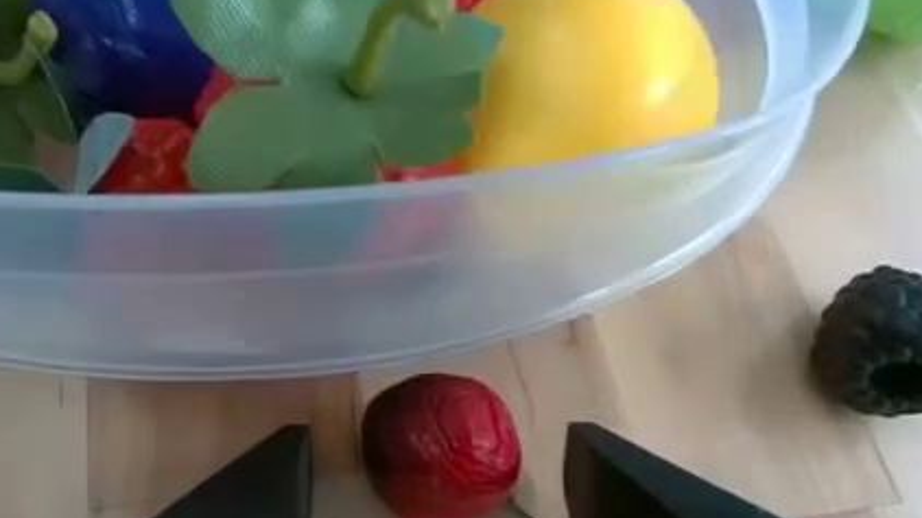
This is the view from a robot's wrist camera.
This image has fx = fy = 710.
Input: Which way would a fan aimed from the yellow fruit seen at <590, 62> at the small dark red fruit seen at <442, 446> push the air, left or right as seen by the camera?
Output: left
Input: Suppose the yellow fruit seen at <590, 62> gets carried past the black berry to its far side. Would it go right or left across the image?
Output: right
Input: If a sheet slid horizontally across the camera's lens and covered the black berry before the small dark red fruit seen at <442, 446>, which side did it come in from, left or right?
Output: right
